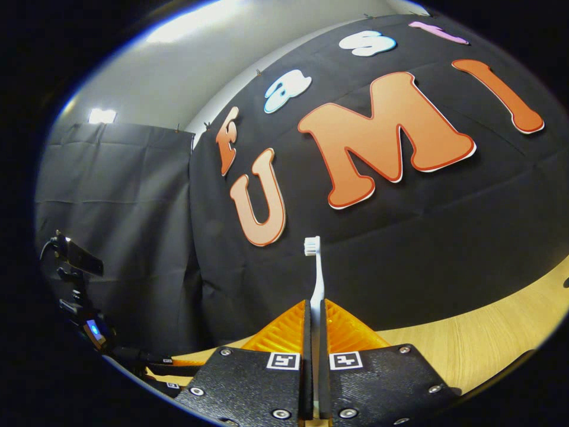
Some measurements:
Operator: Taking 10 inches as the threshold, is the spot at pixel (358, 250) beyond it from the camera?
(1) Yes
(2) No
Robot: 1
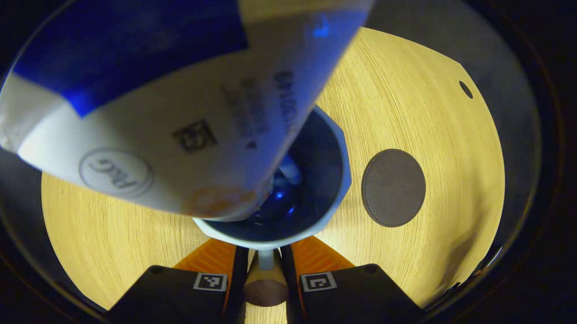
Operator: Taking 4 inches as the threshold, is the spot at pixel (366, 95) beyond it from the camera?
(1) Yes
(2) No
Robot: 1
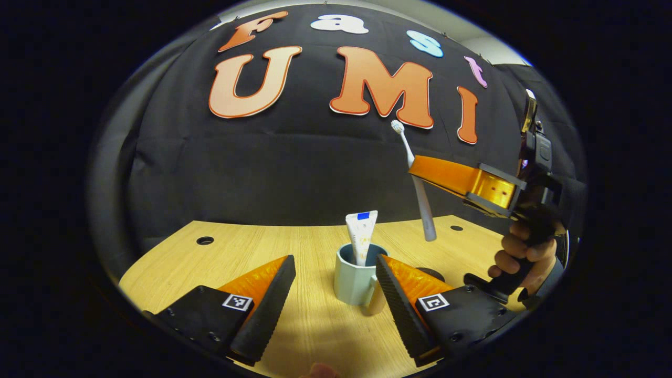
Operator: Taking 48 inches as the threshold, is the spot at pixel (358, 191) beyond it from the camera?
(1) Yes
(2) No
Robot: 2
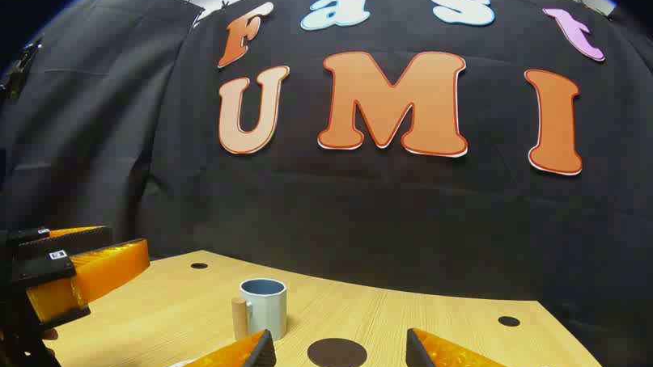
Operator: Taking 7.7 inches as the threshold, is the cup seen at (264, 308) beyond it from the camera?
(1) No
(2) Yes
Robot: 2
